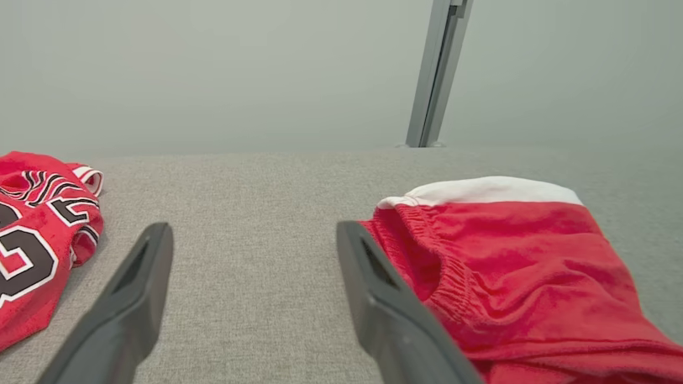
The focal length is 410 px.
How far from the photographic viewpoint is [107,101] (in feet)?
2.195

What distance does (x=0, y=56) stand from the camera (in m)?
0.593

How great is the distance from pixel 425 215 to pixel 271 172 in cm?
20.5

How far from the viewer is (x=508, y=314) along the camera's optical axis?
0.226 metres

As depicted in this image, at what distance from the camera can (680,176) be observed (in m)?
0.501

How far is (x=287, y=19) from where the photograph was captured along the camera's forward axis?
676 millimetres

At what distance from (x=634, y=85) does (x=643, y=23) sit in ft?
0.381

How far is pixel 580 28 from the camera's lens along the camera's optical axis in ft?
2.601

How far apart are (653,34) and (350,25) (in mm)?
549

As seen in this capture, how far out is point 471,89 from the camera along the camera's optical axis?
81.8 cm

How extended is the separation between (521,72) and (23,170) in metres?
0.803

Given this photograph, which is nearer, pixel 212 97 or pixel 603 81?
pixel 212 97

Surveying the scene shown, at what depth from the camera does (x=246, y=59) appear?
69.2cm

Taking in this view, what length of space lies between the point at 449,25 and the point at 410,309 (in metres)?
0.759

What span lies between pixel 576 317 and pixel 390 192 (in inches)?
7.97

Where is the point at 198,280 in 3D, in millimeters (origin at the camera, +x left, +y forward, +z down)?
(99, 274, 62)

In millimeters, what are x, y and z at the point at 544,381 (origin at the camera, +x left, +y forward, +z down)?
(-99, 217, 93)

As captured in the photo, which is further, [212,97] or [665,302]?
[212,97]

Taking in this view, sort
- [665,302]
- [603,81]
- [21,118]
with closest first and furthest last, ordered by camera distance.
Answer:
[665,302]
[21,118]
[603,81]

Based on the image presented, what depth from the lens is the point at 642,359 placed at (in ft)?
0.698

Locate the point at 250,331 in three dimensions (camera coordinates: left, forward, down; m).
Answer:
(0.055, 0.244, 0.085)

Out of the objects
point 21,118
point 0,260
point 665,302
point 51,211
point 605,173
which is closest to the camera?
point 0,260

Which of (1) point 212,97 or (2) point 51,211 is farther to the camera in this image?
(1) point 212,97
